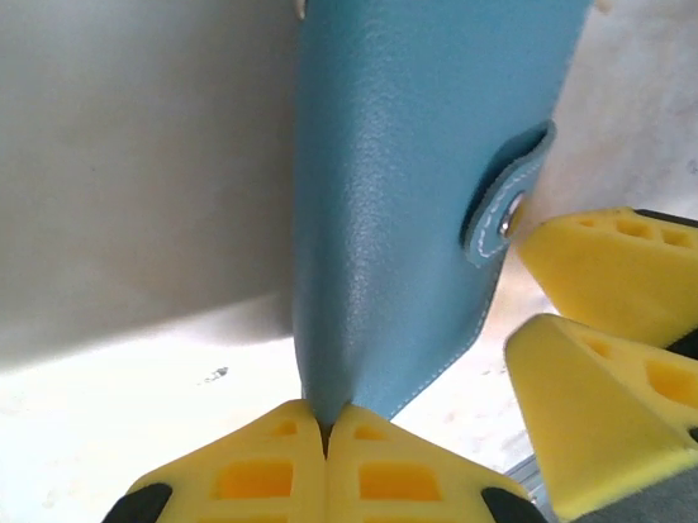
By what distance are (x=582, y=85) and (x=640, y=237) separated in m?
0.05

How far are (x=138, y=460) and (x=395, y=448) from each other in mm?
74

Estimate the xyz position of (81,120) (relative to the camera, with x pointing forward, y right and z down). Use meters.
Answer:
(0.070, -0.039, -0.021)

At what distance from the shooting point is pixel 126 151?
0.250 feet

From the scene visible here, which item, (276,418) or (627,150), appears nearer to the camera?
(276,418)

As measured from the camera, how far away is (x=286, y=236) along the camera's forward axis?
106mm

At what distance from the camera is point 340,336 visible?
8.4 cm

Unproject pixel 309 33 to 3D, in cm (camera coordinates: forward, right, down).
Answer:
(6.7, -0.5, -3.1)

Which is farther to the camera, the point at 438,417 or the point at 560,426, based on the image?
the point at 438,417

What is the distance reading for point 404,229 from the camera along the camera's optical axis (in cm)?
8.6

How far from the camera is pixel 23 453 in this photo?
95mm

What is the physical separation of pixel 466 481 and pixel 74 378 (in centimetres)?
7.4

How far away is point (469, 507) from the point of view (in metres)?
0.06

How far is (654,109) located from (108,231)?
18.2 cm

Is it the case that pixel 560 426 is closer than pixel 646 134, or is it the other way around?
pixel 560 426

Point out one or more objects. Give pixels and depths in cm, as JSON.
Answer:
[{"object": "card holder", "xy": [419, 171], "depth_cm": 8.3}]

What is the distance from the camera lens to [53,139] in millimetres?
69

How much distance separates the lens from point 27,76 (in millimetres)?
63
